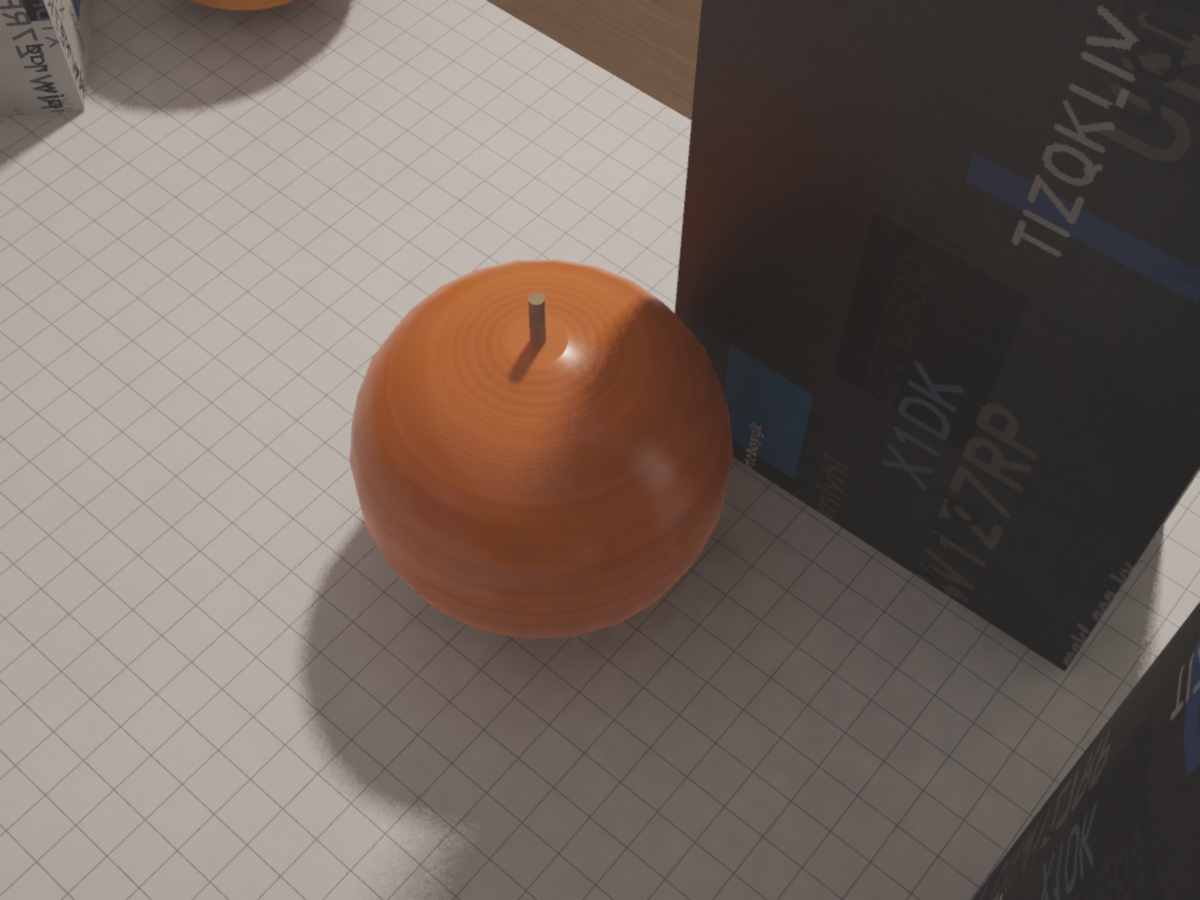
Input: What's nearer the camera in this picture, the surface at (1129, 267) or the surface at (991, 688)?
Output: The surface at (1129, 267).
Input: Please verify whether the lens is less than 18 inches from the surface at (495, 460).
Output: Yes.
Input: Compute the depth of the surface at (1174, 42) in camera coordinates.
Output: 6.3 inches.
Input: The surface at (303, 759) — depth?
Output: 9.7 inches.
